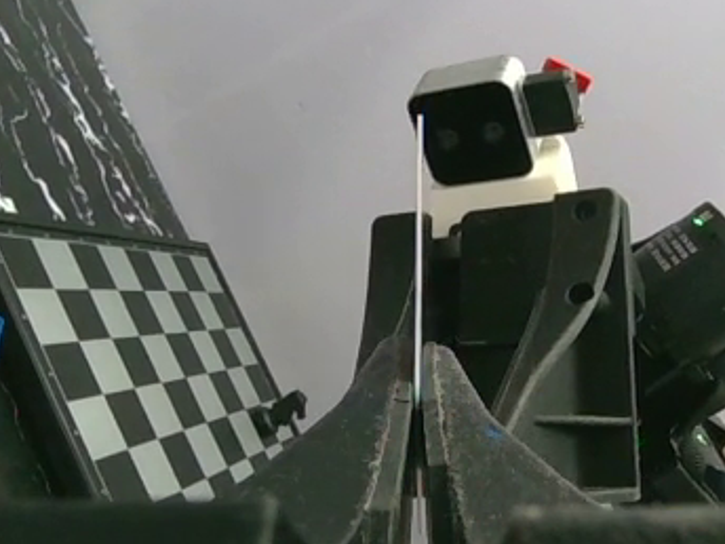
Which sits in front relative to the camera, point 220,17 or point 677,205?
Point 677,205.
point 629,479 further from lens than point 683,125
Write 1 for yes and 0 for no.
0
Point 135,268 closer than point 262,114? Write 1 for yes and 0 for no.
1
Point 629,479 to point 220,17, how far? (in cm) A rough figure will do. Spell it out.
Seventy-two centimetres.
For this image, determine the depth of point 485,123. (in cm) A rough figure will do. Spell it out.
Twenty-nine centimetres.
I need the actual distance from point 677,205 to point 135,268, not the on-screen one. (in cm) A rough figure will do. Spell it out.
Forty-six centimetres.
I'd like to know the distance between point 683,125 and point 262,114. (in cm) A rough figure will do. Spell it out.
Forty centimetres.
